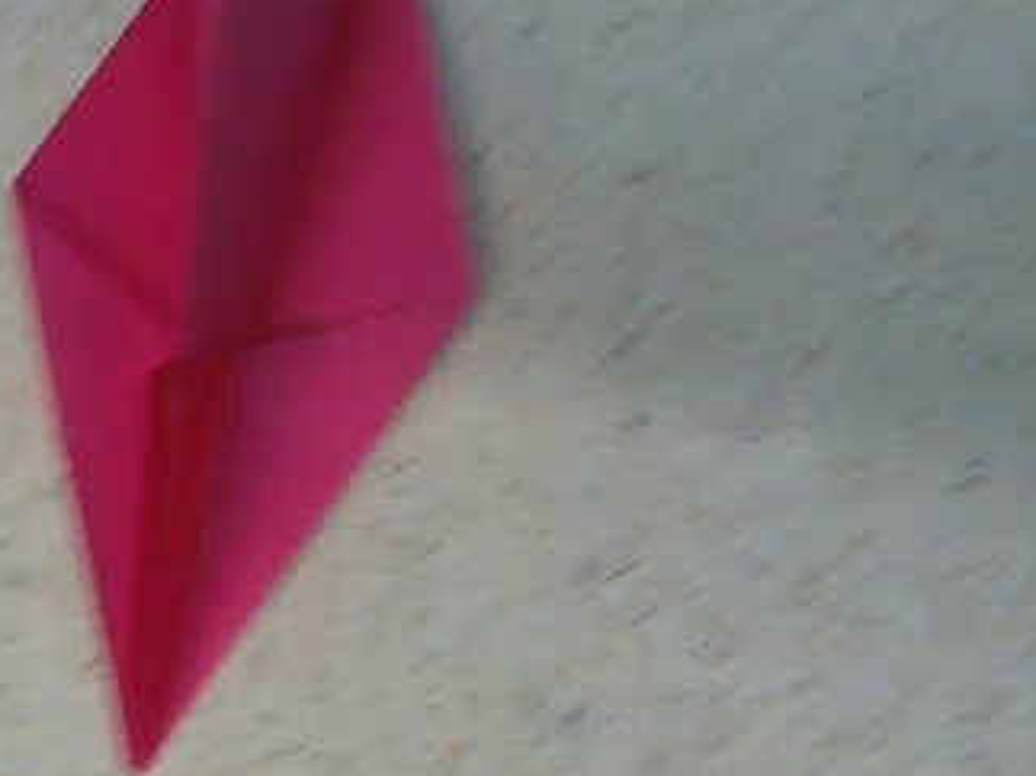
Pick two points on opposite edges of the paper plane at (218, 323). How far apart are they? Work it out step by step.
Physical span ≈ 10.5 cm
Endpoints: (17, 182), (377, 434)
Span in pixels = √((377 - 17)² + (434 - 182)²) = 439 px
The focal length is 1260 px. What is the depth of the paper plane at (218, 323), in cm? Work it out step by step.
Depth = focal length × physical span / span in pixels = 1260 × 10.5 / 439 = 30.1 cm
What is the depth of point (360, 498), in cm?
29.0
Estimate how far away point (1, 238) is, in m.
0.31
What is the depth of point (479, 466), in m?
0.29
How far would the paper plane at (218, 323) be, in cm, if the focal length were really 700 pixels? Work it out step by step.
Depth = focal length × physical span / span in pixels = 700 × 10.5 / 439 = 16.7 cm
